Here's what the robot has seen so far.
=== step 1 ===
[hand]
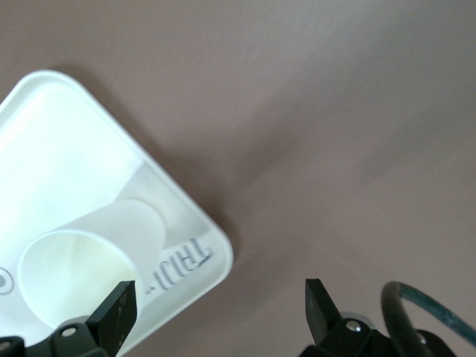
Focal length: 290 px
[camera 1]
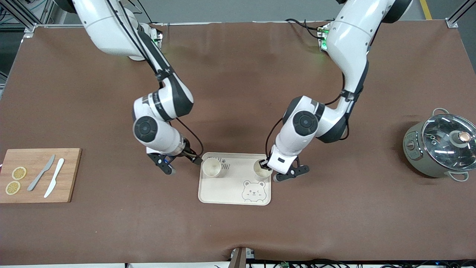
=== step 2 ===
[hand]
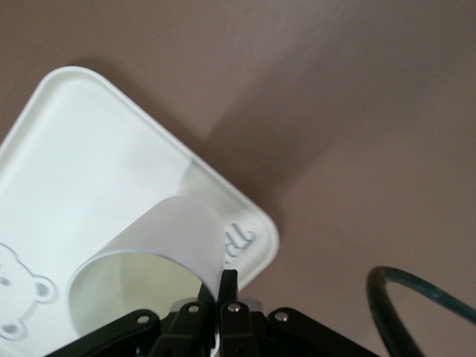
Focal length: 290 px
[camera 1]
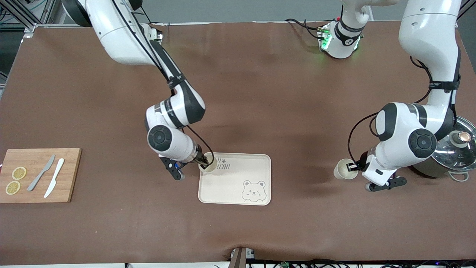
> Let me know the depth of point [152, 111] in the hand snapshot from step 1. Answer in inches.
8.9 inches
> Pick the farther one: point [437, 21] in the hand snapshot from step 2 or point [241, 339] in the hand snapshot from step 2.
Point [437, 21] in the hand snapshot from step 2
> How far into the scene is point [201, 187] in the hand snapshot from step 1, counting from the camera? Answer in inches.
9.5 inches
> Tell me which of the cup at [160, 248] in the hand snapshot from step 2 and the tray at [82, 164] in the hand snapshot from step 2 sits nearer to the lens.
The cup
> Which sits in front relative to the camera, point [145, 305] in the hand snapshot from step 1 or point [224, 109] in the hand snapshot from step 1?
Point [224, 109] in the hand snapshot from step 1
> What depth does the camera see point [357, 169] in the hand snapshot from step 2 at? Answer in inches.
9.1 inches
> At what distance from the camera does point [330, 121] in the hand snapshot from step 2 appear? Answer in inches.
8.7 inches
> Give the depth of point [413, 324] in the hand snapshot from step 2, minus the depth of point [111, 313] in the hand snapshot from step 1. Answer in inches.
6.2 inches
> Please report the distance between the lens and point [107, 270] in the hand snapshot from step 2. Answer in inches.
5.9 inches
